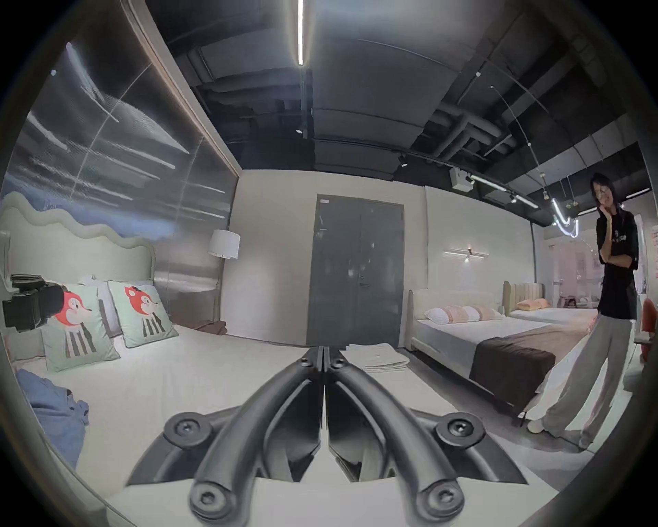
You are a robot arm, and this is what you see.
What's the depth of point [390, 241] in this frame, in feet?
9.7
Which is closer to the camera if you compare point [297, 202] and point [411, 108]?
point [411, 108]
So how far away from us is point [400, 193] in this picture, in feet?
10.1
Range to point [445, 214], in feet?
10.0
Give me the range from the camera to point [378, 325]. Report lengths in feet.
9.2
Could you estimate how far point [251, 267] is from the camera, in feet?
9.1
distance from point [251, 267] to point [411, 108], in feet?
9.7
